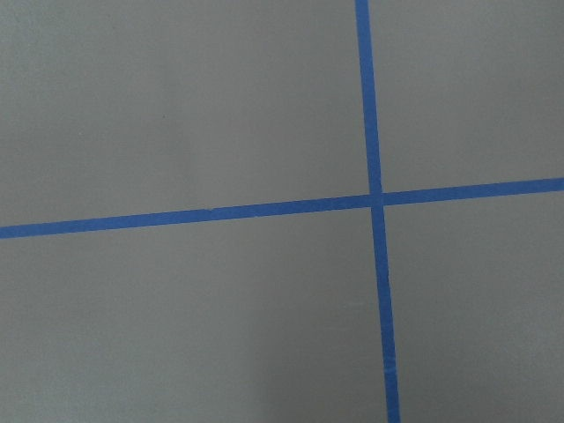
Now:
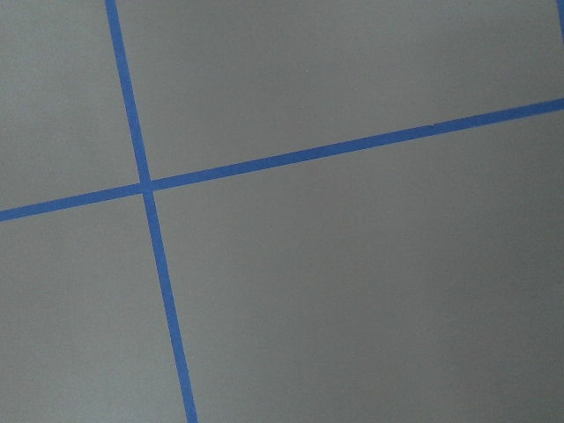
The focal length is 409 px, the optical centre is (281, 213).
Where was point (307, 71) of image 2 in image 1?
[86, 133]
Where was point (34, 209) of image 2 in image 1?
out of view
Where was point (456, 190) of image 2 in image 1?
[234, 283]
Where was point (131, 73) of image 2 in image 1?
out of view
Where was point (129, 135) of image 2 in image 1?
out of view
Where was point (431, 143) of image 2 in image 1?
[212, 228]
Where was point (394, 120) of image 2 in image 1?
[174, 198]
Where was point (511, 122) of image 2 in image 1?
[300, 216]
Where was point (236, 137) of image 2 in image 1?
[6, 196]
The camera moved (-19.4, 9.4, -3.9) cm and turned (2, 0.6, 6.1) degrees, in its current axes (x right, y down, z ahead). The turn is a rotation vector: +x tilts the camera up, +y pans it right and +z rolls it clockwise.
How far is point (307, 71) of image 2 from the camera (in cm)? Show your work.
In image 1: (86, 133)
Lens distortion: small
Without the rotation = (86, 133) rotated by (-2, -0.6, -6.1) degrees = (75, 169)
Shift in x = 75 - 307 = -232 px
Pixels from centre = 75 - 281 = -206 px
Depth = (focal length · move right - pixels from centre · move ahead) / shift = (409 · (-19.4) - (-206) · (-3.9)) / (-232) = (-7934.6 - 803.4) / (-232) = -8738 / (-232) = 37.7 cm
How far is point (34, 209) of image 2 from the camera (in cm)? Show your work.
In image 1: out of view, so can't triangulate
Depth ≈ 39.2 cm
